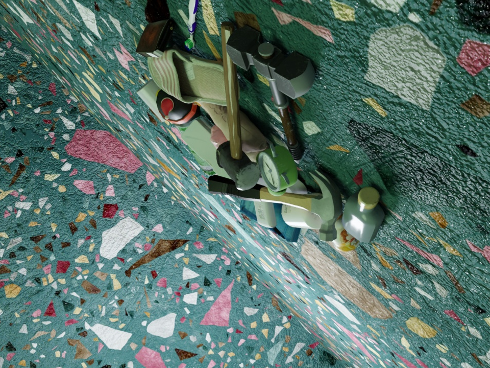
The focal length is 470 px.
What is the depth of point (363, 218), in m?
0.822
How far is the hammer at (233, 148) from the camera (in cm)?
82.9
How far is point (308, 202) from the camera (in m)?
0.955
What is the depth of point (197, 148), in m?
1.233
